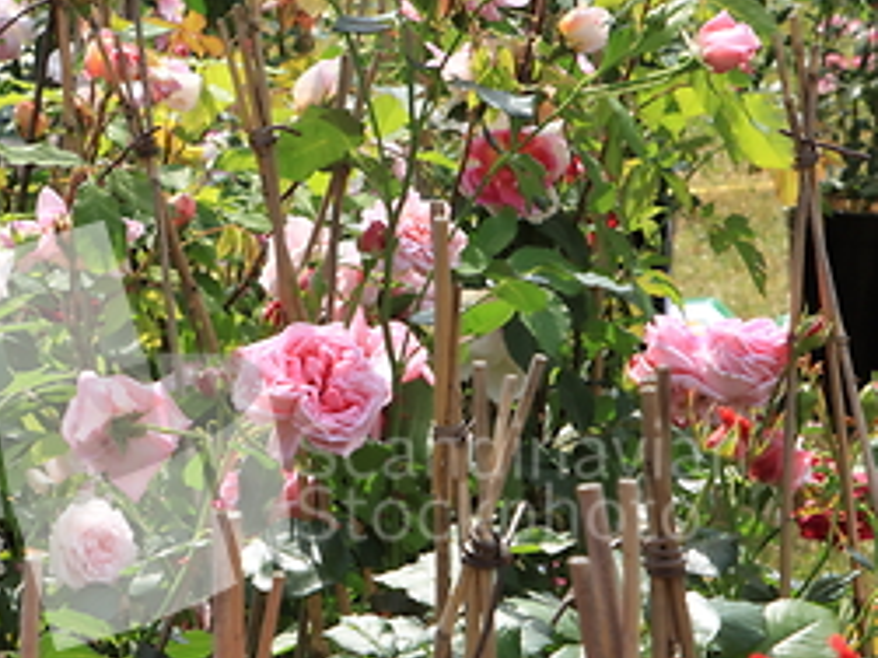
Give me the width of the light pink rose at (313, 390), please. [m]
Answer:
It measures about 0.09 m.
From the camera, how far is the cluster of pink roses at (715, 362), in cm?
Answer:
195 cm.
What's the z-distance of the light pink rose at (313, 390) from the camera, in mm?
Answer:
Somewhere near 1711 mm.
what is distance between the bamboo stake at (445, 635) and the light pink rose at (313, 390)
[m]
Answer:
Somewhere around 0.22 m.
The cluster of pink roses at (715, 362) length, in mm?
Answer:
Estimated 99 mm.
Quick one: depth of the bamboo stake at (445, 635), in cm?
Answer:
The bamboo stake at (445, 635) sits about 154 cm away.
